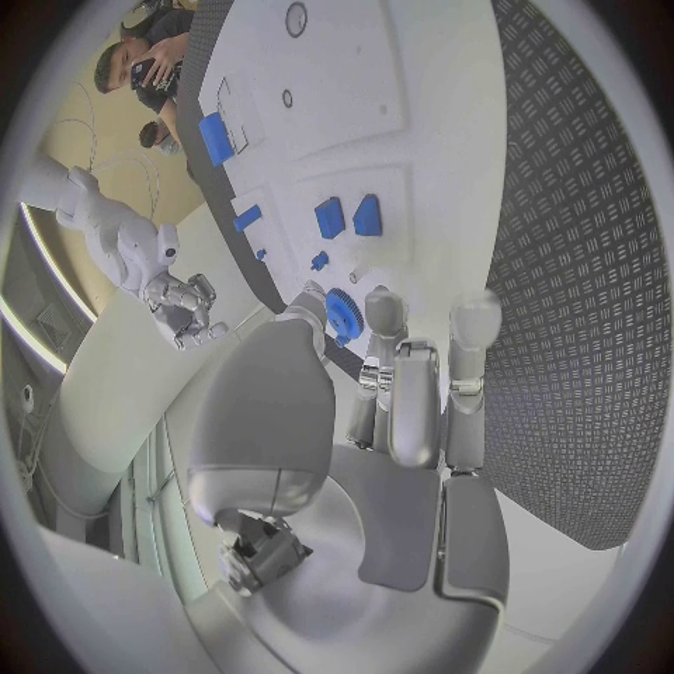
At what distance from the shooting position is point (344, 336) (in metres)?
0.25

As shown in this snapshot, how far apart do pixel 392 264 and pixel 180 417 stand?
5.849 feet

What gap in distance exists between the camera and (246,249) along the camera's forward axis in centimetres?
43.4

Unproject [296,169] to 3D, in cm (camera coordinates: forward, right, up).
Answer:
(14.7, -4.0, 12.7)

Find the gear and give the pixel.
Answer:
(341,316)

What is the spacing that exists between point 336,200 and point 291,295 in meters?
0.24

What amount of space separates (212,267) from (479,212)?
5.613 feet

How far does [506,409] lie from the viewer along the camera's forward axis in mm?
135

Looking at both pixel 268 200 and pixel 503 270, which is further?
pixel 268 200

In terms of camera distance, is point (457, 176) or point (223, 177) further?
point (223, 177)

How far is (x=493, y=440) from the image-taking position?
0.548 ft

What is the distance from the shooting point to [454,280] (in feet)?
0.36

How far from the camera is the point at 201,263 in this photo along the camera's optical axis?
1223 millimetres

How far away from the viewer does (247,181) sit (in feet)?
0.73

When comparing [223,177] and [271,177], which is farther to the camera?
[223,177]

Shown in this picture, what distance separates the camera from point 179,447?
1.04 m

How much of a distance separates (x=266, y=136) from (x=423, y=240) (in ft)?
0.57

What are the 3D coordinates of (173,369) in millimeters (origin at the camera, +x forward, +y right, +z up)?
(1164, -1325, -190)
